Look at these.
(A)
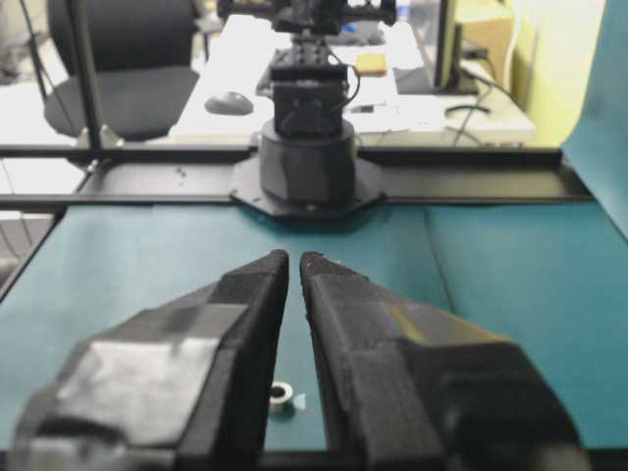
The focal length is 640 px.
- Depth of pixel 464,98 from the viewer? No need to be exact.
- About 115 cm
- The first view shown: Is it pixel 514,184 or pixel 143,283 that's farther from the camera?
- Pixel 514,184
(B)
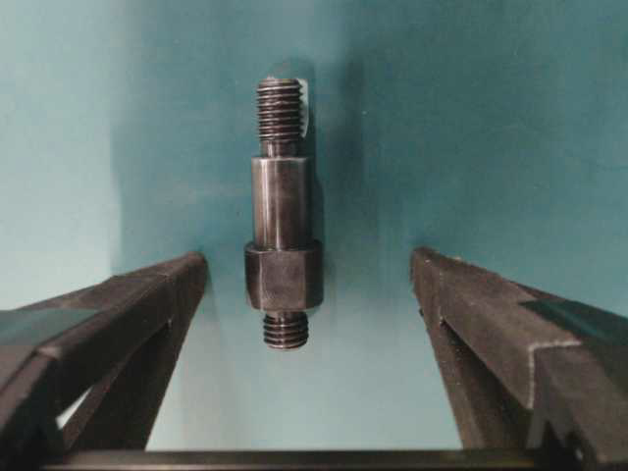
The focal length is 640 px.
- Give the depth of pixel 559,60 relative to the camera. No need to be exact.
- About 16 cm
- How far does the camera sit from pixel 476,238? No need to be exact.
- About 17 cm
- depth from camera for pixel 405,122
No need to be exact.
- About 16 cm
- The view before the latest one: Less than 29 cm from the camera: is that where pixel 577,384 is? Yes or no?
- No
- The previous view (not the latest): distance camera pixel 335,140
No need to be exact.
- About 70 cm
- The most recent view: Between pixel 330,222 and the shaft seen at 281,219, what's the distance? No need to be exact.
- About 2 cm
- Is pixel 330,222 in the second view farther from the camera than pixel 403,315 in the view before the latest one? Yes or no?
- Yes
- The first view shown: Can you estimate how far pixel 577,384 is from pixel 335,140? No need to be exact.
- About 35 cm
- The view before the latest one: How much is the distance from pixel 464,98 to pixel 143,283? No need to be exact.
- About 73 cm
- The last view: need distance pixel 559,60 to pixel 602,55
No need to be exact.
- About 1 cm
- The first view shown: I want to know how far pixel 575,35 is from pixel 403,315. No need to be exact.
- About 184 cm
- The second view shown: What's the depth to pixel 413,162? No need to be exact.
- About 16 cm
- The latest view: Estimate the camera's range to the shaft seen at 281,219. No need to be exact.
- About 15 cm
